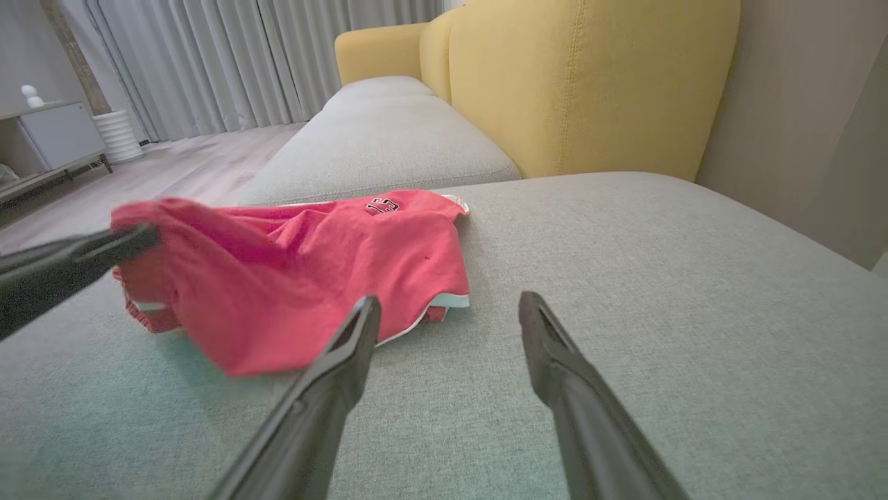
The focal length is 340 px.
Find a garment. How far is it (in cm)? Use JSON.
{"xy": [313, 278], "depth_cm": 24.1}
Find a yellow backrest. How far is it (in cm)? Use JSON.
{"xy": [590, 84], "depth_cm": 53.0}
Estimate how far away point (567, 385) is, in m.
0.075
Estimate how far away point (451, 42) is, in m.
1.374
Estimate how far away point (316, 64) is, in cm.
313.4
